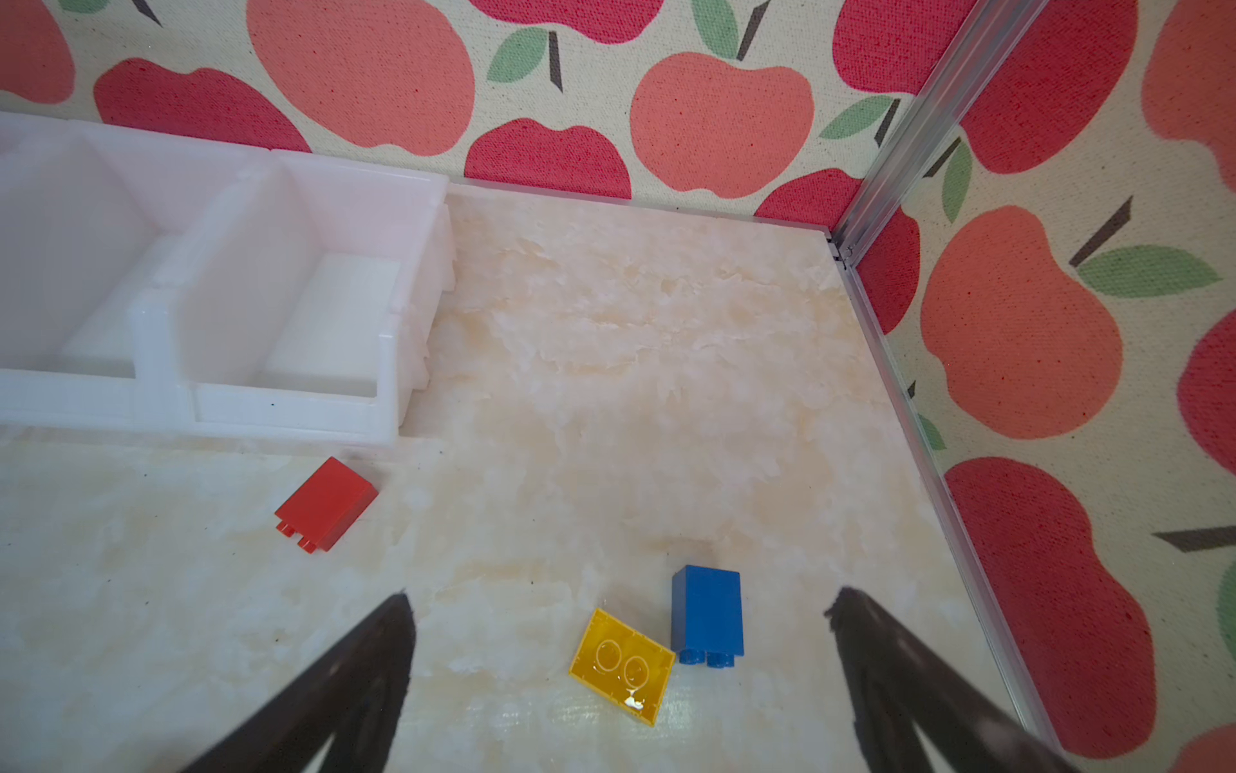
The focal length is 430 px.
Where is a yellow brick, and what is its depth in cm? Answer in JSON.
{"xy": [622, 665], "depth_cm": 22.4}
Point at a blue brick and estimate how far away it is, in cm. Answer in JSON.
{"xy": [707, 616], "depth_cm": 23.4}
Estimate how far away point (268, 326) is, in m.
0.29
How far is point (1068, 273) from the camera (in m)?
0.31
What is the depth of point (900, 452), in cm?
34.9
